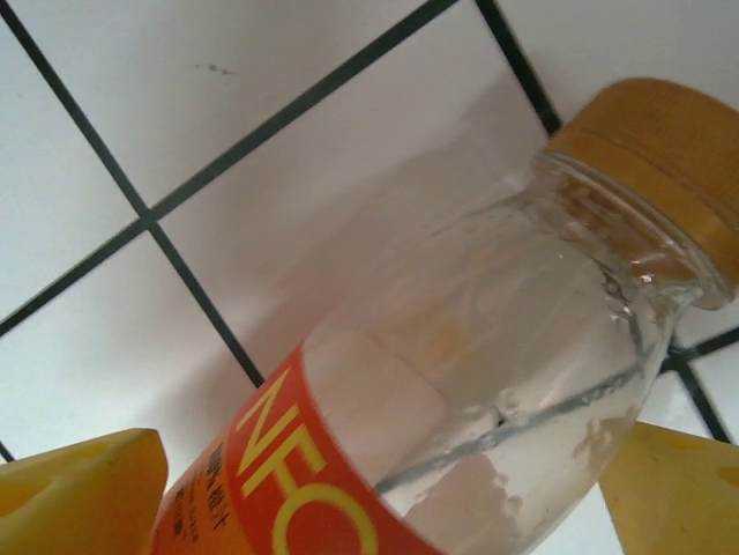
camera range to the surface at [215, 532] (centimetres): 7.8
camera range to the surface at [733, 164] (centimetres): 8.1
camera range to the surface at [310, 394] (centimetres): 7.9
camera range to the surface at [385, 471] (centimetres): 6.9
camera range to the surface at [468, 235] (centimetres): 10.2
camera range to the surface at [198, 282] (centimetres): 12.7
